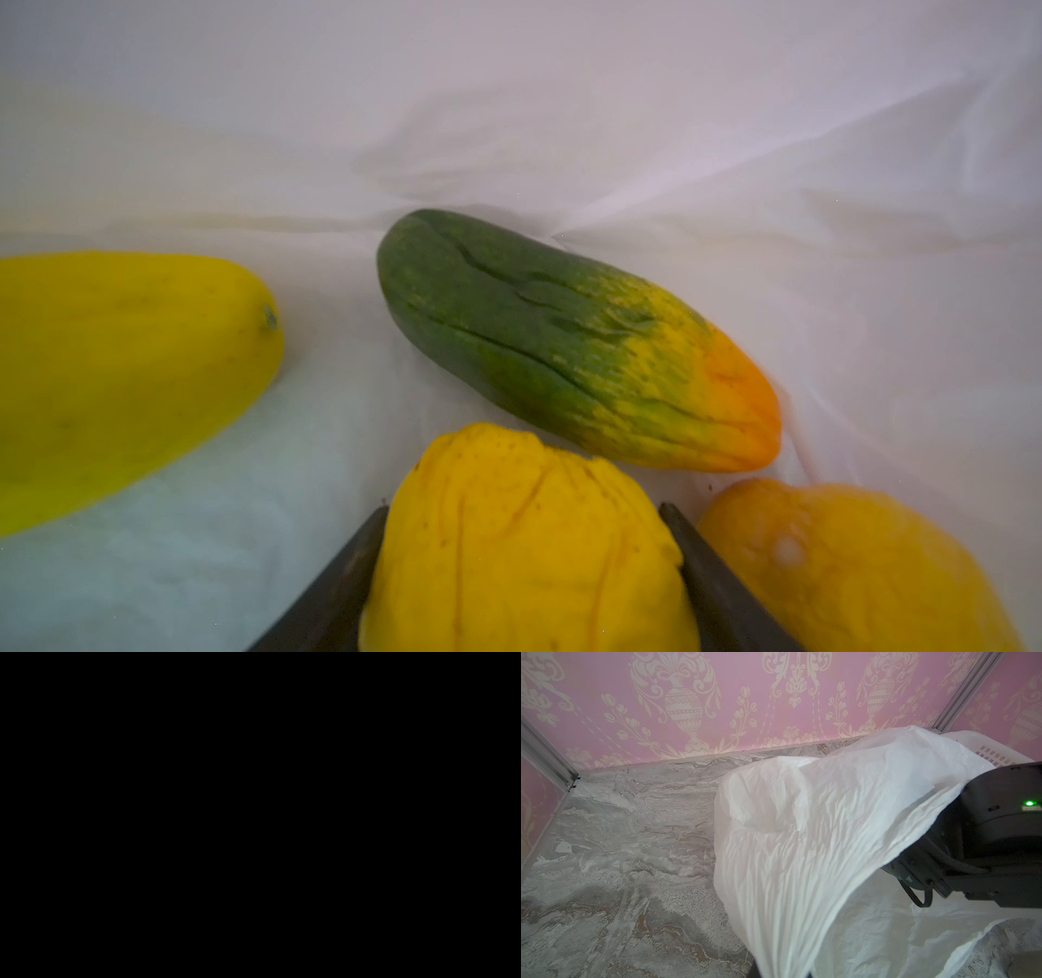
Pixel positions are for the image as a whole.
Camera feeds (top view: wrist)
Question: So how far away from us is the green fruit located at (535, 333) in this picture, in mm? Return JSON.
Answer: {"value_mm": 97}

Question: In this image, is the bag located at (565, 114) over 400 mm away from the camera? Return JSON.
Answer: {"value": false}

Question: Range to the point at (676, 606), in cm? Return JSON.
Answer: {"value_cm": 6.5}

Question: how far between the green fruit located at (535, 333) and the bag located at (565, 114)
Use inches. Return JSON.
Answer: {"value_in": 4.8}

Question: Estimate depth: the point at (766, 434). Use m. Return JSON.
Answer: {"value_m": 0.105}

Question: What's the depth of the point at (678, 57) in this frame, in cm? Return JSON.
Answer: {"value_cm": 20.1}

